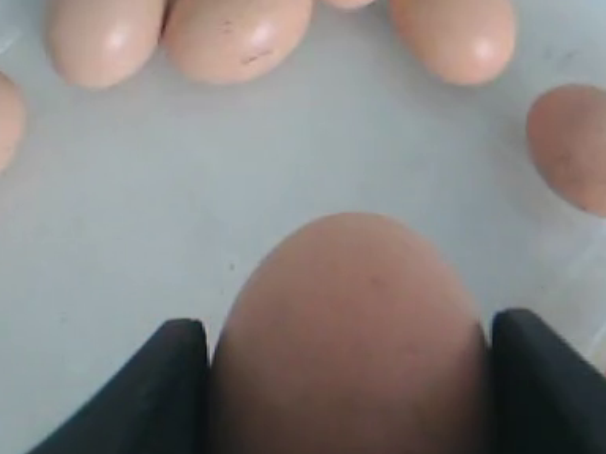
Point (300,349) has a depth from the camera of 0.10 meters.
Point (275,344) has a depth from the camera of 0.11 meters.
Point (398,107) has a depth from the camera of 0.32 meters.
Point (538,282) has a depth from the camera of 0.32 meters.
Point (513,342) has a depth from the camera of 0.10 meters.
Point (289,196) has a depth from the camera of 0.31 meters.
